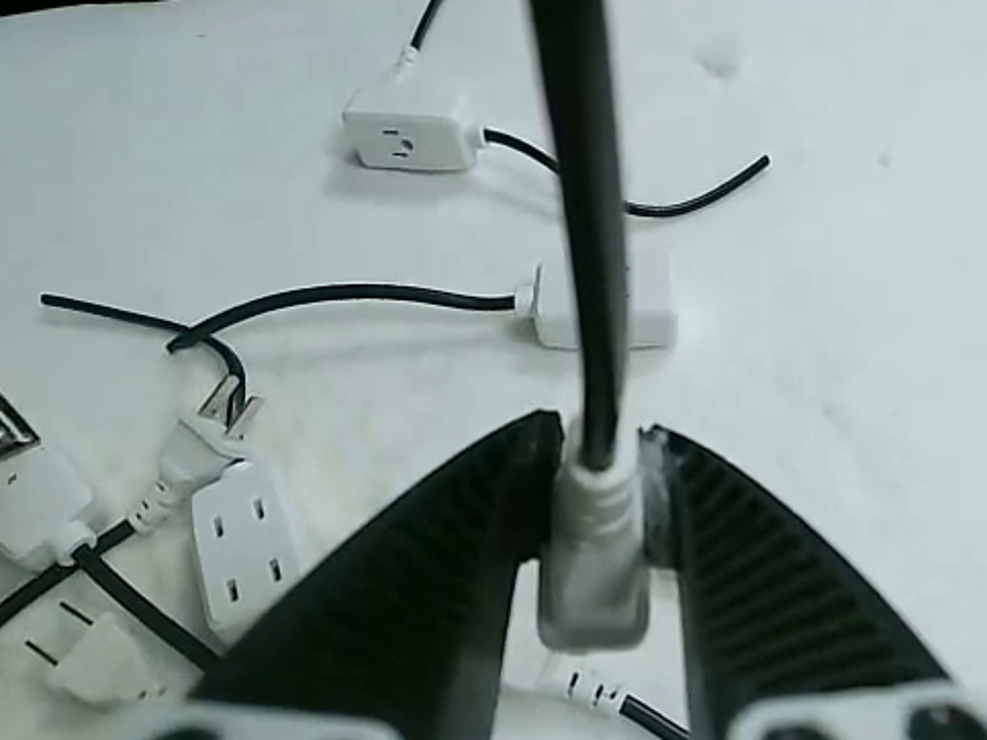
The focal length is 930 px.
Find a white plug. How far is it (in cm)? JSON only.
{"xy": [587, 573], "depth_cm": 12.0}
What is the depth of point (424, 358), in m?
0.323
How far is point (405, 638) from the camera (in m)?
0.091
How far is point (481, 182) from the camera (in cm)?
37.6
